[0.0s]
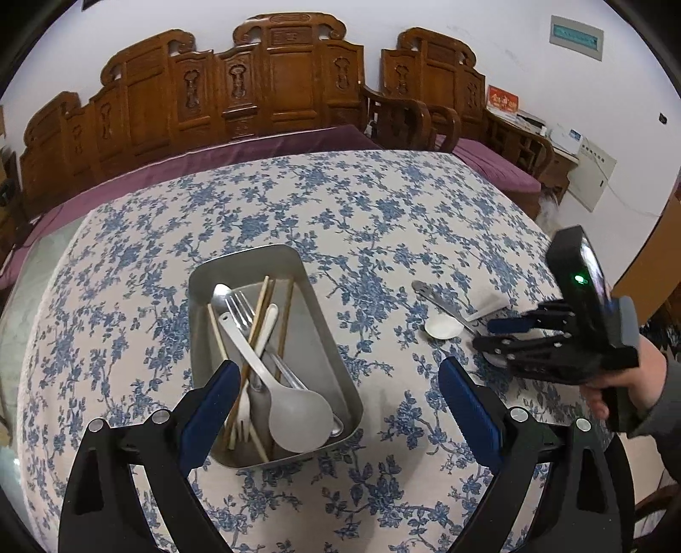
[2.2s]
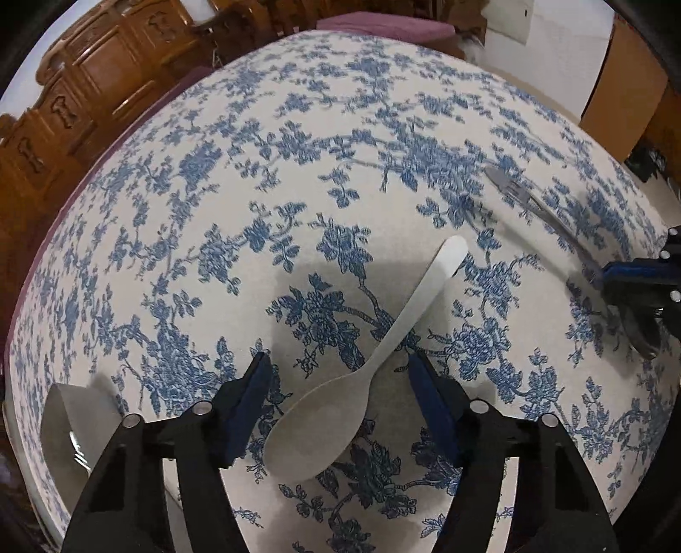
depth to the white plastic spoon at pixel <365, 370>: 5 inches
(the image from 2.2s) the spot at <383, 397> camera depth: 5 inches
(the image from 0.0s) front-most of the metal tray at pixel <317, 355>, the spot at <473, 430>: The spot at <473, 430>
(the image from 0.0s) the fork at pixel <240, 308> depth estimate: 11 inches
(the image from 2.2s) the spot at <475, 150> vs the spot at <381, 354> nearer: The spot at <381, 354>
